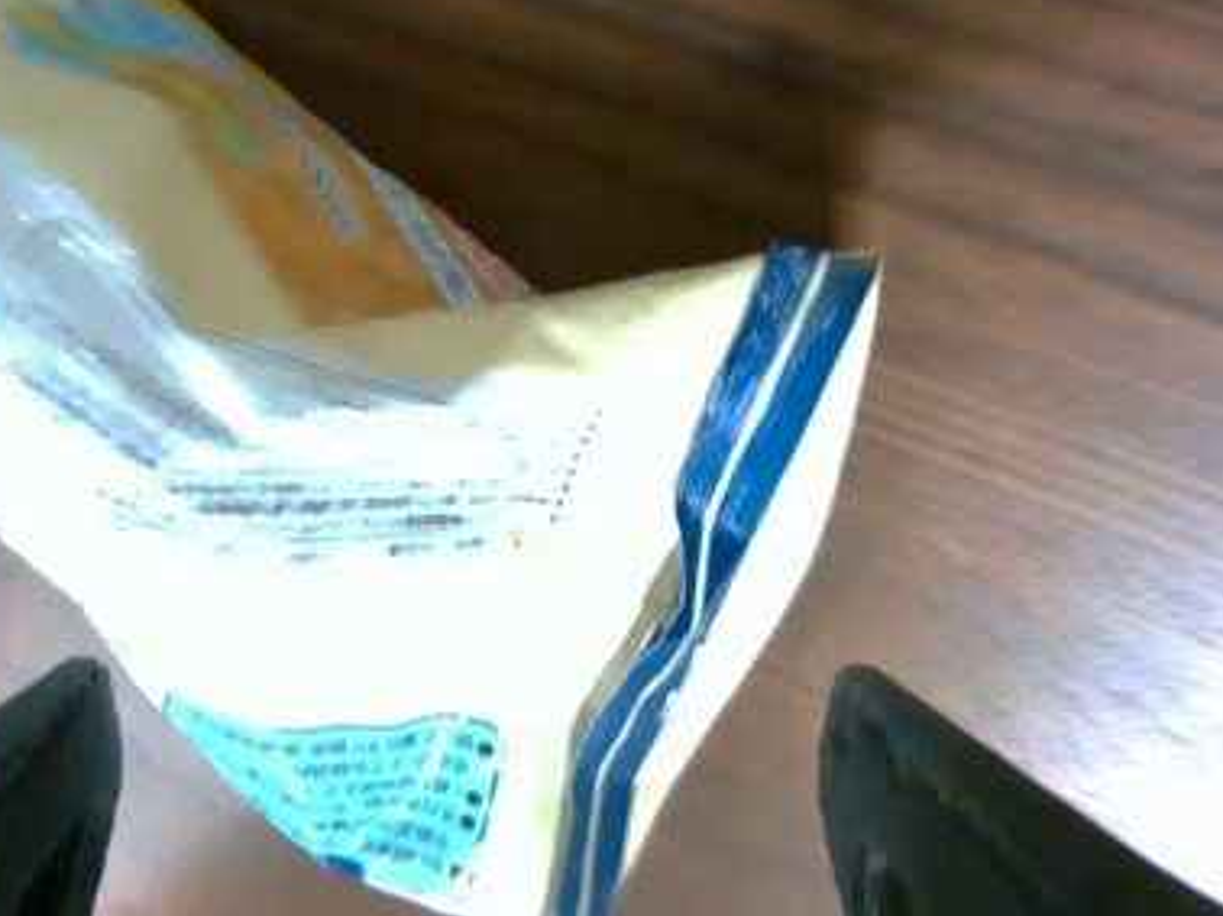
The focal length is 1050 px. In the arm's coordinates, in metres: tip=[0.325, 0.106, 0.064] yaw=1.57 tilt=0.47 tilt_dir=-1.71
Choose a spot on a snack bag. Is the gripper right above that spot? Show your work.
Snack bag: at (389, 438)
Going straight down, the gripper lands at: (691, 406)
Error right in the image: about -0.022 m
Error up in the image: about 0.012 m (measured parallel to the ground, though from here the point appears below the landing spot)
Image right, in the arm's axes = (cos(yaw), sin(yaw)) = (cos(1.57), sin(1.57)) = (0.001, 1.000)
Image up, in the arm's axes = (-sin(yaw), cos(yaw)) = (-1.000, 0.001)
Move = error right * image right + error up * image up = -0.022 * (0.001, 1.000) + 0.012 * (-1.000, 0.001) = (-0.012, -0.022) m
New position = tip + move = (0.325, 0.106) + (-0.012, -0.022) = (0.313, 0.084) m
Length of the move = sqrt((-0.012)^2 + (-0.022)^2) = 0.025 m
Lined up (within 0.02 m)? 0.025 >= 0.02, so no
